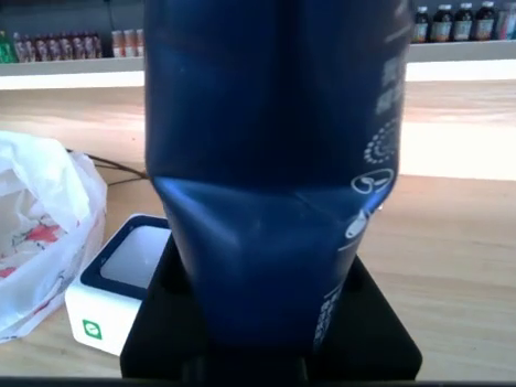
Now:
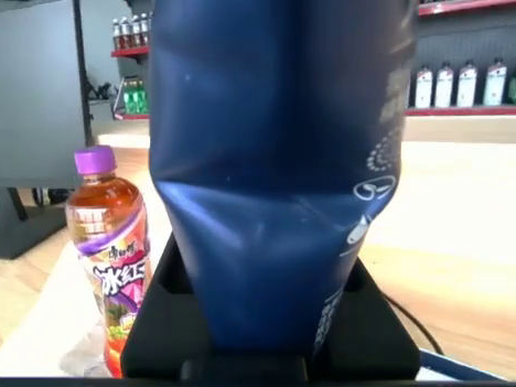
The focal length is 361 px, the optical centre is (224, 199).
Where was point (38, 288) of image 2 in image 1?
out of view
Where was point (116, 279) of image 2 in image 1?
out of view
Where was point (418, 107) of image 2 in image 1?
hidden
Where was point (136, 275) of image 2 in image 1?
out of view
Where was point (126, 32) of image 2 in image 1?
out of view
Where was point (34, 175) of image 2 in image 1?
out of view
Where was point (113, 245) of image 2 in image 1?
out of view
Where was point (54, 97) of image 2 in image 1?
out of view
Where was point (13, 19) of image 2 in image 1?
out of view
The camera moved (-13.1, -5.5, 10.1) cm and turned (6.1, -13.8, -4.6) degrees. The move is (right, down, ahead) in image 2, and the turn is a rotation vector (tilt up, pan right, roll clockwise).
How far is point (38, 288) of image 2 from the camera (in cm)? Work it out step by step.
Same point in image 1: out of view, so can't triangulate
Estimated depth ≈ 56.0 cm
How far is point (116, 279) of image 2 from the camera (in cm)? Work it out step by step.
Same point in image 1: out of view, so can't triangulate
Estimated depth ≈ 30.7 cm
